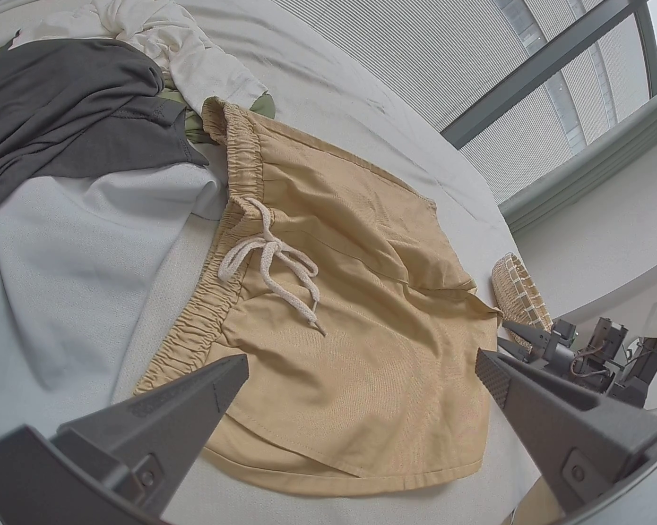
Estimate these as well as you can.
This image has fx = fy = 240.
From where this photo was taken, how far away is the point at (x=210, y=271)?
~0.19 metres
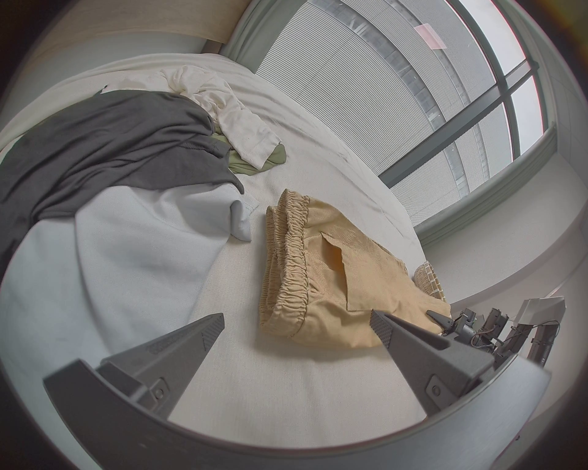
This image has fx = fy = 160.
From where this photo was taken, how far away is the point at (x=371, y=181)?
~0.80 metres
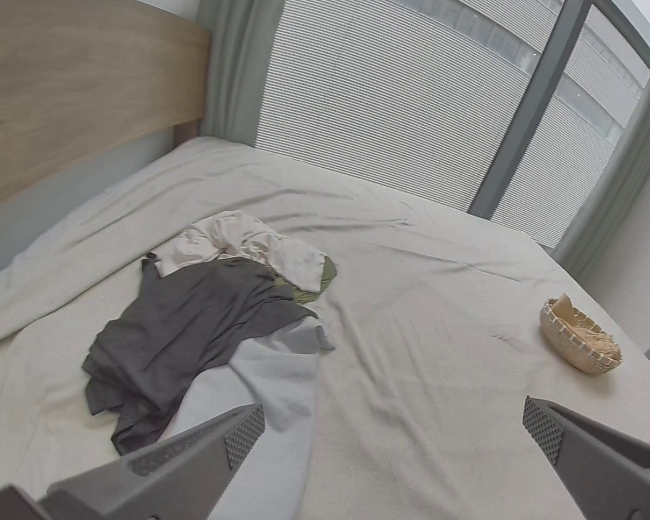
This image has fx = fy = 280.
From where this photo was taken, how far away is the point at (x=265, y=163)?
~1.11 metres
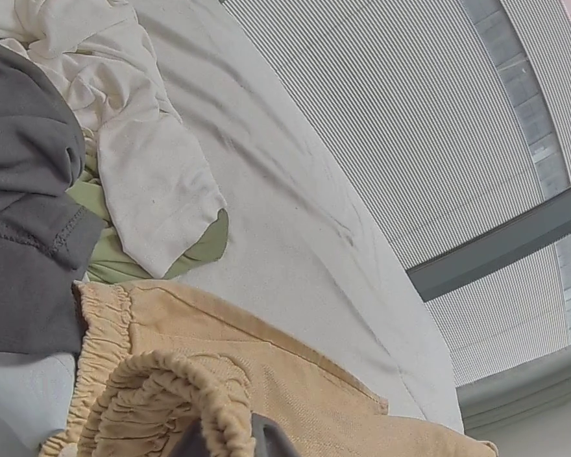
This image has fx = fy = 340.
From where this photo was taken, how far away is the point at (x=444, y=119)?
~1.15 metres
